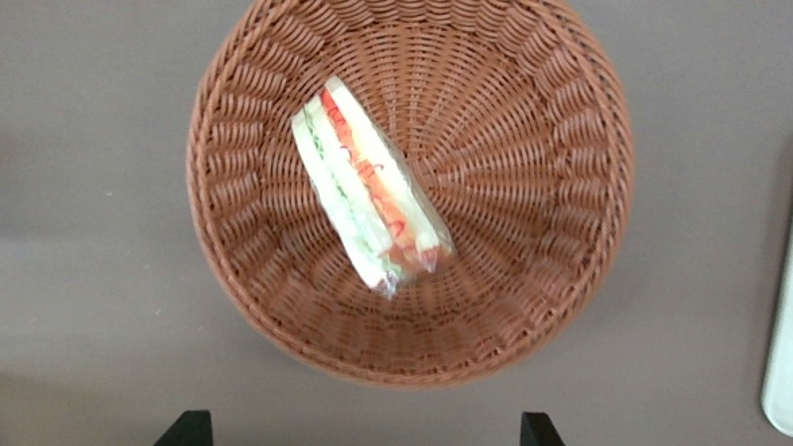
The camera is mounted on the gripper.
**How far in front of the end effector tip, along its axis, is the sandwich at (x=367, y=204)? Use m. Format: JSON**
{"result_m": 0.152}

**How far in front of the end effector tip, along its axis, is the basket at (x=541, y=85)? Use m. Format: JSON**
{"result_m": 0.225}

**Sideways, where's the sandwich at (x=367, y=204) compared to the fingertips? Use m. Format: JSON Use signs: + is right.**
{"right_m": -0.011}

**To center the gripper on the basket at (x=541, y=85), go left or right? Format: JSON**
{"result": "right"}

